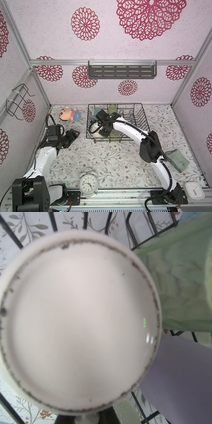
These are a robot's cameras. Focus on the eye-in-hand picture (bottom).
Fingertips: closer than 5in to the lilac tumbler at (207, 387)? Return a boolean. True
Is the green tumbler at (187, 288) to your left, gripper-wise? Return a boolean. False
